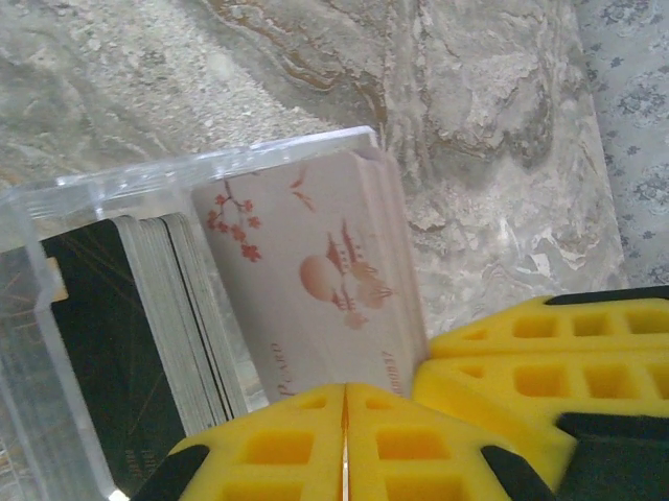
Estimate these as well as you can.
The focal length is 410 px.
Q: Which is further off, the spot at (537, 201) or the spot at (227, 76)?
A: the spot at (537, 201)
Q: The spot at (545, 418) and the spot at (276, 311): which is further from the camera?
A: the spot at (276, 311)
Q: Distance of the spot at (281, 74) from the lens?
A: about 7.6 in
Q: How do the spot at (61, 420) and the spot at (555, 348) compare, which is closer to the camera?
A: the spot at (555, 348)
Q: Not the pixel distance, the real one: how far is the spot at (281, 74) from the spot at (555, 348)?
A: about 6.5 in
Q: In the actual world, the spot at (276, 311) is how far from the spot at (537, 201)?
A: about 12.7 in
